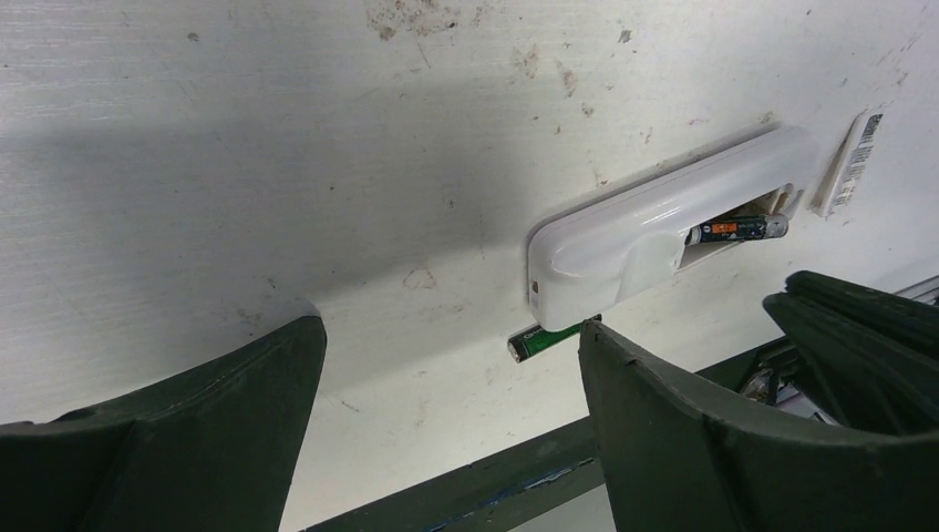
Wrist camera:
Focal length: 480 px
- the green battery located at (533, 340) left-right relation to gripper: right
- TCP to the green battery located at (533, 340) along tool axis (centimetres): 2.6
